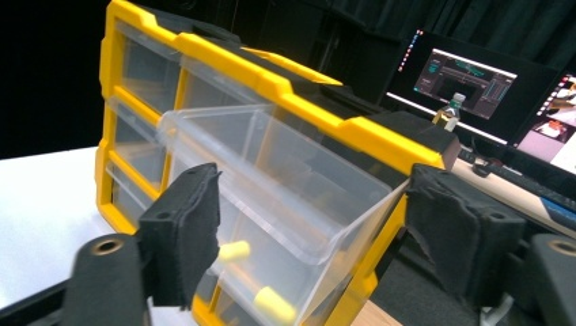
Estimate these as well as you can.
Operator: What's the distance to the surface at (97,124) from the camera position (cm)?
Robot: 123.2 cm
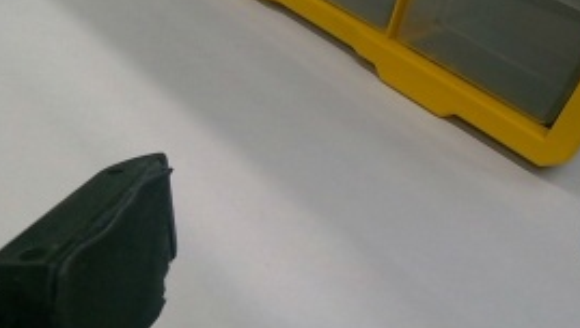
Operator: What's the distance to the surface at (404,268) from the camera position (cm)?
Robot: 19.5 cm
